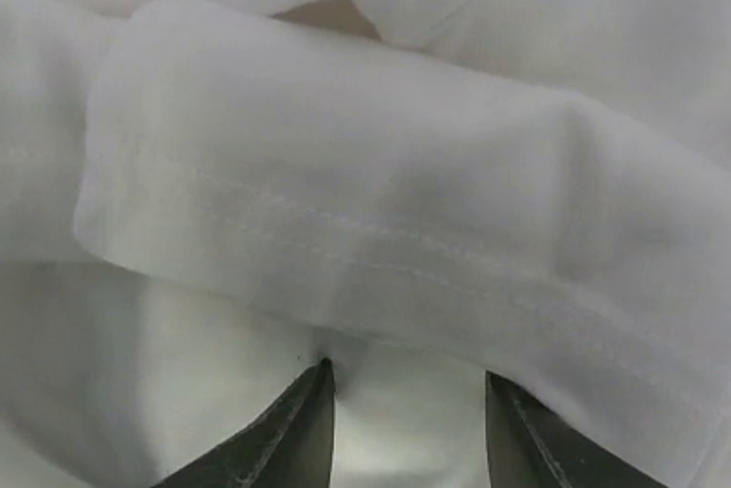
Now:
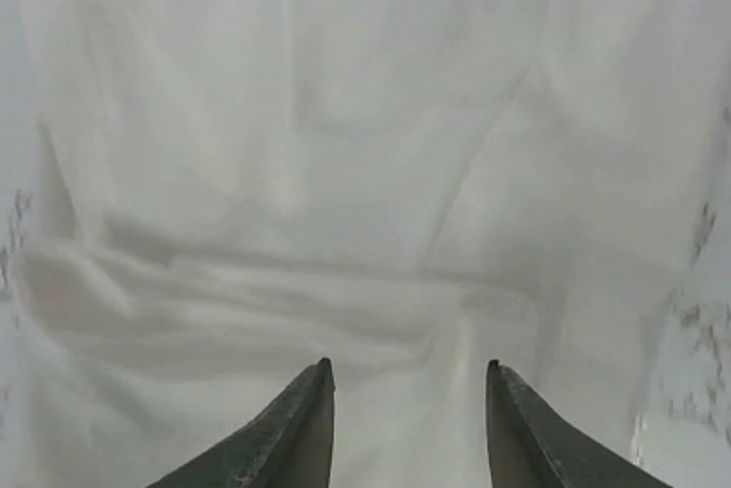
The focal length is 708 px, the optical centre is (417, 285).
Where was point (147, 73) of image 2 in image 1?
out of view
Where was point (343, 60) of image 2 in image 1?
out of view
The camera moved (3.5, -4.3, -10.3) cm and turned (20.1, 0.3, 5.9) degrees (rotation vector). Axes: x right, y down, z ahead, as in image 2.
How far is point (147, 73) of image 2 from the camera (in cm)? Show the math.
Match in image 1: out of view, so can't triangulate
Depth by eye ≈ 24.4 cm
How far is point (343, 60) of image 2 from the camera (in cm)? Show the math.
Match in image 1: out of view, so can't triangulate
Depth by eye ≈ 23.2 cm
